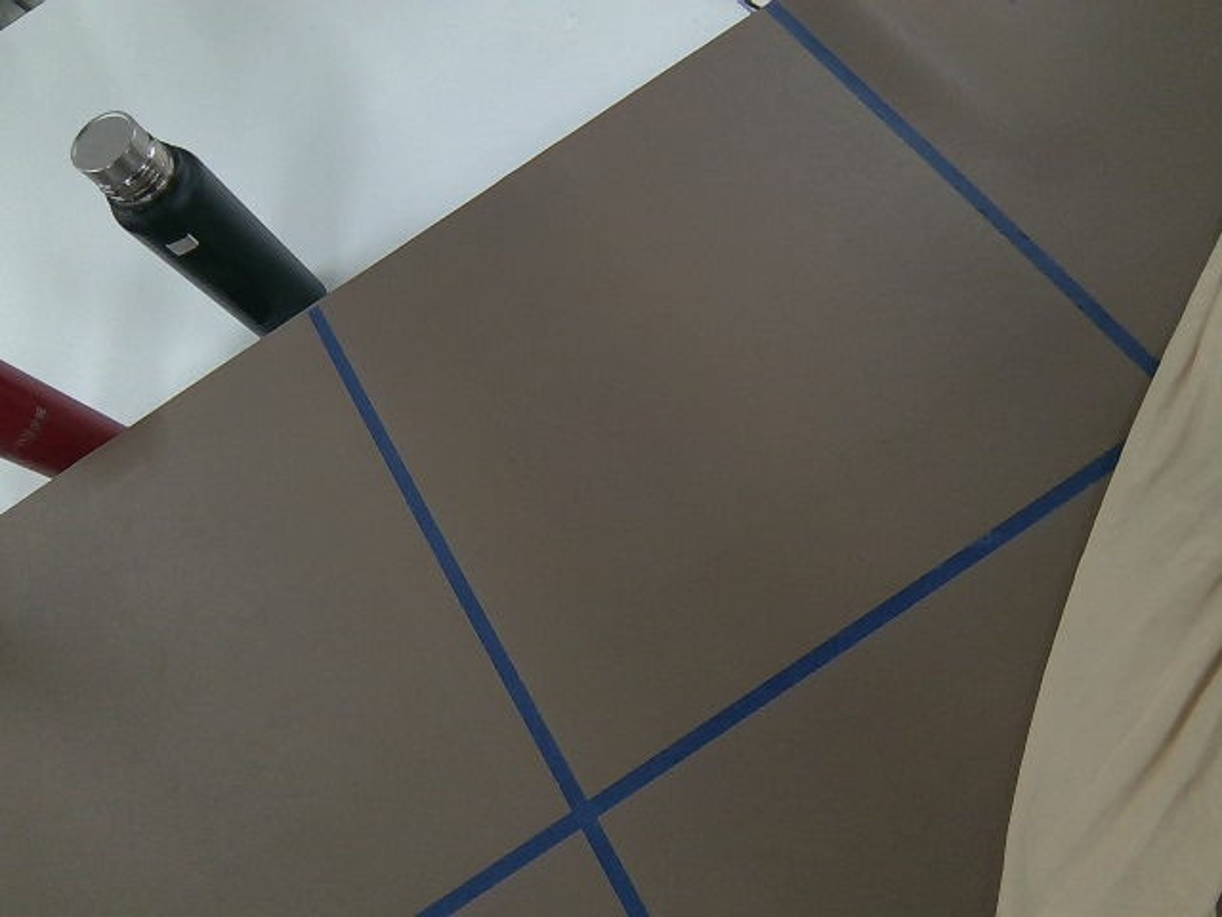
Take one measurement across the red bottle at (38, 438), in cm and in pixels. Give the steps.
Physical size ~ 6.0 cm
Edges: (23, 467), (62, 395)
Apparent size = sqrt((62 - 23)**2 + (467 - 395)**2) = 82 px
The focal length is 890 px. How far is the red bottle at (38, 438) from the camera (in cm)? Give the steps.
Depth = focal length * physical size / apparent size = 890 * 6.0 / 82 = 65.1 cm
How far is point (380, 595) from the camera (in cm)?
55.7
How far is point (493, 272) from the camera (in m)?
0.623
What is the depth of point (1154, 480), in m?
0.475
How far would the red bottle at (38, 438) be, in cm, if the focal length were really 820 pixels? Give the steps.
Depth = focal length * physical size / apparent size = 820 * 6.0 / 82 = 60.0 cm
